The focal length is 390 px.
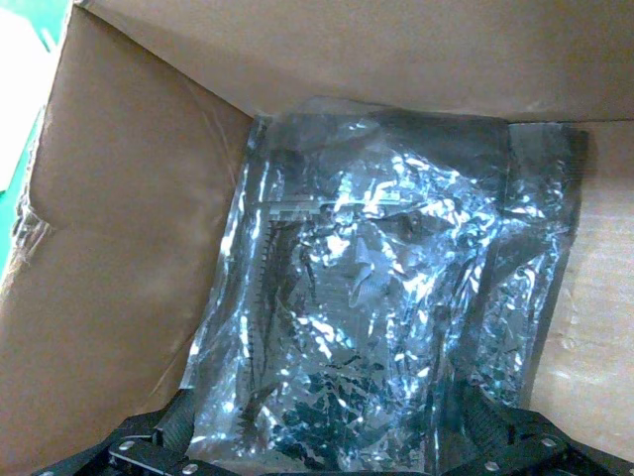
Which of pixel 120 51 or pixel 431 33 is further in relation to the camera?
pixel 120 51

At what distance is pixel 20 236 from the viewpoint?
0.174 meters

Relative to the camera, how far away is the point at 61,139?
0.600ft

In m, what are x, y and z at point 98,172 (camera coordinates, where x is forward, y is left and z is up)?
(0.199, 0.111, 0.033)

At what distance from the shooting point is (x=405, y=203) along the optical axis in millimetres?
205

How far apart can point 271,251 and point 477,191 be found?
0.121 meters

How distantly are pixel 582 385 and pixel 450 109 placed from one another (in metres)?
0.151

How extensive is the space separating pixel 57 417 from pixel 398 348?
6.98 inches

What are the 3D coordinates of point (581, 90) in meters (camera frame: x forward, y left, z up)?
(0.174, -0.121, 0.066)

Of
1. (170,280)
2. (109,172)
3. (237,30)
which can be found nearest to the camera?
(237,30)

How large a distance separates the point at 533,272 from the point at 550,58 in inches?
3.77

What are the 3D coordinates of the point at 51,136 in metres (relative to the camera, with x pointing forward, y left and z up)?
(0.179, 0.123, 0.047)

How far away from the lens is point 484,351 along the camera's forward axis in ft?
0.609

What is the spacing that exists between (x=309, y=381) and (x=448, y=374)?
2.77 inches

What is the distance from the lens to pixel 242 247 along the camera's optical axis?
0.261 metres

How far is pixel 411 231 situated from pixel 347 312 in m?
0.054

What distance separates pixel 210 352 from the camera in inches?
9.74

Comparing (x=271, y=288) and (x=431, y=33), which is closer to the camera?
(x=431, y=33)

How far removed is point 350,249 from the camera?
21.1 centimetres

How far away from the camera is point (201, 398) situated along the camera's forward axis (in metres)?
0.240

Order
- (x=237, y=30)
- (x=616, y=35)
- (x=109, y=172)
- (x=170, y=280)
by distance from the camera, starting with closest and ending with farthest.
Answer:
(x=616, y=35) → (x=237, y=30) → (x=109, y=172) → (x=170, y=280)

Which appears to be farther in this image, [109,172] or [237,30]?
[109,172]

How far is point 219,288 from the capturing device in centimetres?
26.4
